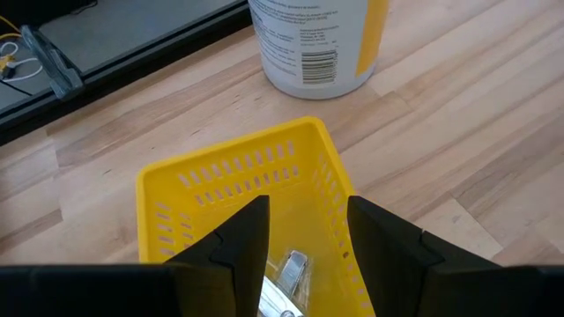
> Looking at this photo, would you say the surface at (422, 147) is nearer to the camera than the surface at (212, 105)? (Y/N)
Y.
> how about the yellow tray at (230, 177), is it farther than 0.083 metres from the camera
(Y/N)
Y.
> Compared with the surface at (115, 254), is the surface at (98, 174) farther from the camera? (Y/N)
Y.
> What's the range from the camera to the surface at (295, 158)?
0.189 metres.
